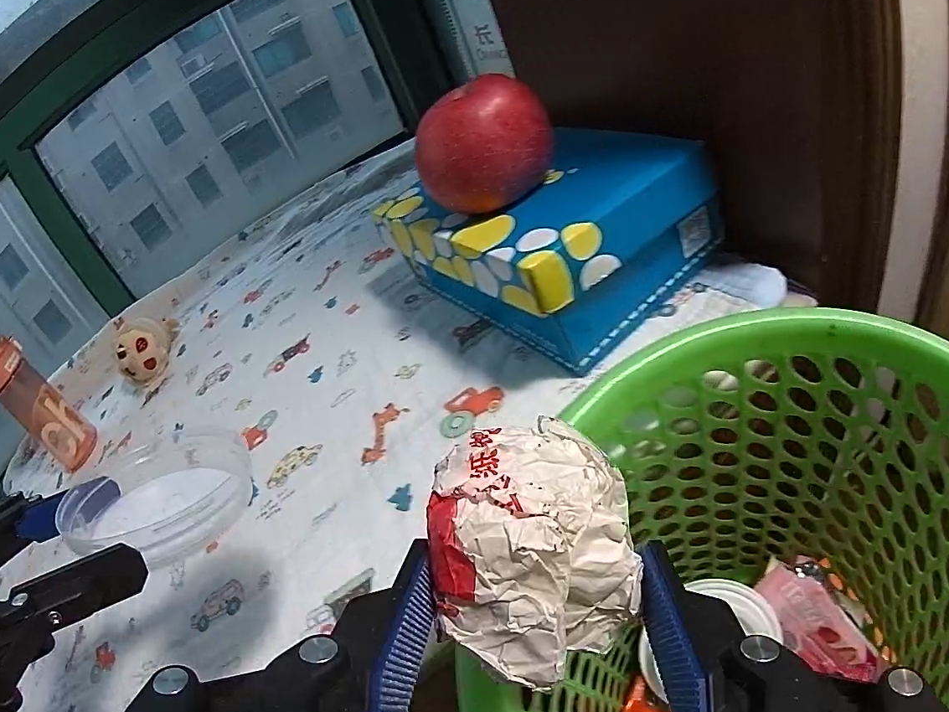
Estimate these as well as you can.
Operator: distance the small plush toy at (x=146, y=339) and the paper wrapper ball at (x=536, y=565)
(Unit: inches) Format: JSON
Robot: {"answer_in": 25.6}
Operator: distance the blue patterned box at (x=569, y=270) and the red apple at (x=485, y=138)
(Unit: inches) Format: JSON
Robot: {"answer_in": 3.6}
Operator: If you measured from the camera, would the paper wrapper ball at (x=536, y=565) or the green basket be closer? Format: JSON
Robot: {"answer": "paper wrapper ball"}
